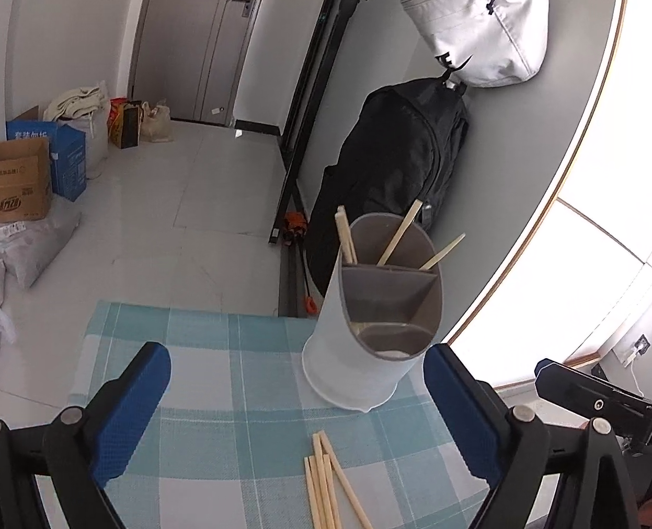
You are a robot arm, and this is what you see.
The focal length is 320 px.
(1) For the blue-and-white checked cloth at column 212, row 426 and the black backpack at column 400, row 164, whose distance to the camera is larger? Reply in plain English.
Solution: That's the black backpack.
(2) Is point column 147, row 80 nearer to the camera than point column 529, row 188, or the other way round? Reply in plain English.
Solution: Point column 529, row 188 is closest.
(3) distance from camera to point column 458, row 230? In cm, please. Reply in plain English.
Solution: Roughly 51.7 centimetres.
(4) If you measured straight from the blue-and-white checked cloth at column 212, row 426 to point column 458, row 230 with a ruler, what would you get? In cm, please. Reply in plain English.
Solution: Close to 46.8 centimetres.
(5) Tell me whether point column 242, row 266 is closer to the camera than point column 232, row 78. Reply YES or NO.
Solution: YES
